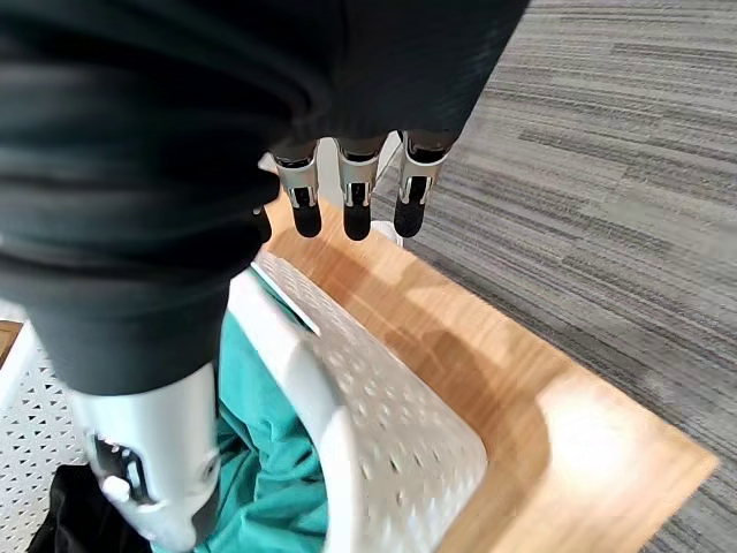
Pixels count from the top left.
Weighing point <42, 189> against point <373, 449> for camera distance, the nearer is point <42, 189>.
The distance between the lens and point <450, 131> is 11.7 cm.
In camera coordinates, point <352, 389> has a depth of 13.7 cm.
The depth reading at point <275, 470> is 19.3 cm.
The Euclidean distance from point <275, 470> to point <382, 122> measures 17.6 cm.
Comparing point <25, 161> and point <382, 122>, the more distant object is point <382, 122>.
